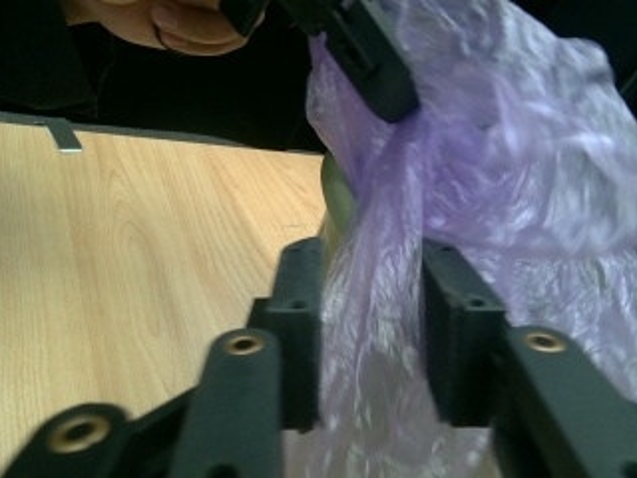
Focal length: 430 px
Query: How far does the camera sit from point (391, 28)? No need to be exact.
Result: I'd estimate 13 cm.
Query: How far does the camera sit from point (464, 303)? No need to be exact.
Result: I'd estimate 7 cm.
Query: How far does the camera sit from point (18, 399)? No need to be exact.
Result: I'd estimate 25 cm.
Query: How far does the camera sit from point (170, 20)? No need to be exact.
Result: I'd estimate 19 cm.
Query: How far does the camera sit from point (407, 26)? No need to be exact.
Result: I'd estimate 14 cm.
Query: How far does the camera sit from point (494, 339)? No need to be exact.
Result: I'd estimate 7 cm.
